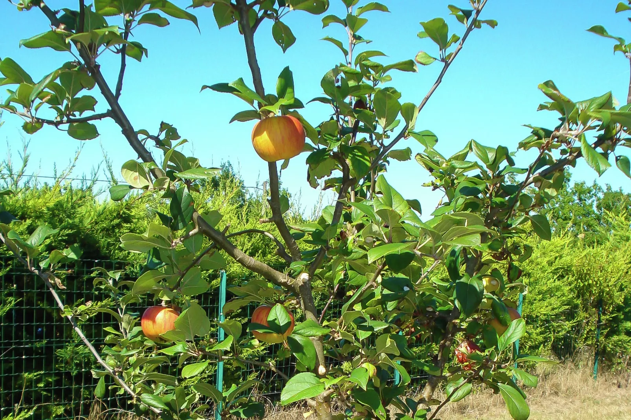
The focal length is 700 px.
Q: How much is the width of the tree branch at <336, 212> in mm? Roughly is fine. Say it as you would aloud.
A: Thirteen millimetres
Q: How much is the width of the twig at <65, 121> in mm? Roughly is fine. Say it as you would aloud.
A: Five millimetres
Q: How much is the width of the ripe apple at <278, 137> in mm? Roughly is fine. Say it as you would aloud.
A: Seventy-four millimetres
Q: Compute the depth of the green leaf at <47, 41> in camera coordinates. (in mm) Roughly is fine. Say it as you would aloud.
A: Nine hundred forty-one millimetres
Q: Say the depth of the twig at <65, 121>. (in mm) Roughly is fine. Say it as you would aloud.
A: One thousand twelve millimetres
